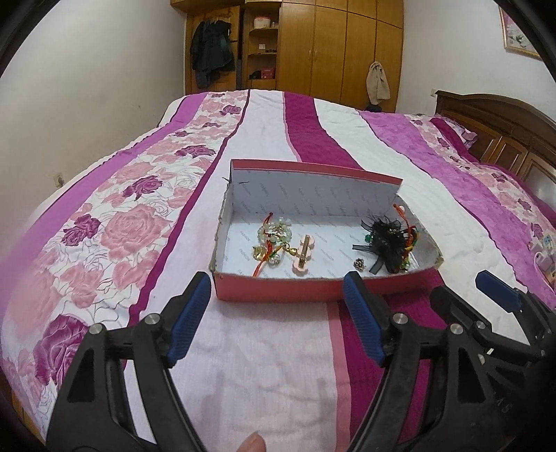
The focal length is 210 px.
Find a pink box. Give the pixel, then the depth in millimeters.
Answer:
[278, 299], 201 millimeters

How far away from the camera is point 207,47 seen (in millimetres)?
2005

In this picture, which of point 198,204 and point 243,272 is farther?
point 198,204

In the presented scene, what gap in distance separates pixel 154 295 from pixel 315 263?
192 mm

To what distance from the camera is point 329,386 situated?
138 millimetres

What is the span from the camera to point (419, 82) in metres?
1.60

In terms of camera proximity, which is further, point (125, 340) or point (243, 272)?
point (243, 272)

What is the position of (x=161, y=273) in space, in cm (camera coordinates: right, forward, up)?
(-13.3, 22.2, -6.2)

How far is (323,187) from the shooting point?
0.31m

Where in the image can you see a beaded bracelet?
[275, 236]

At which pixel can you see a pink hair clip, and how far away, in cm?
(304, 256), 24.7 cm

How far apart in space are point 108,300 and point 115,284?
25 millimetres

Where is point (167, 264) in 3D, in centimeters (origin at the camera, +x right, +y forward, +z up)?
(-13.0, 23.3, -5.3)

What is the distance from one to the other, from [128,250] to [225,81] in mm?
2952

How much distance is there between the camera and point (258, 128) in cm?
78.3

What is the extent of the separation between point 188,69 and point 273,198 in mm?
3260

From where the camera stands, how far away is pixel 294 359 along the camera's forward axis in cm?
16.1

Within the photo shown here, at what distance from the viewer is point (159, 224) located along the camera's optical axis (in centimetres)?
28.6

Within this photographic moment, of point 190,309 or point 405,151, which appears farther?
point 405,151

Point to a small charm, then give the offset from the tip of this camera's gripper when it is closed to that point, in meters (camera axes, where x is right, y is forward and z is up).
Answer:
[360,264], offset (0.108, 0.118, -0.020)

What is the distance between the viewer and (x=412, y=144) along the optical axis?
0.91 meters
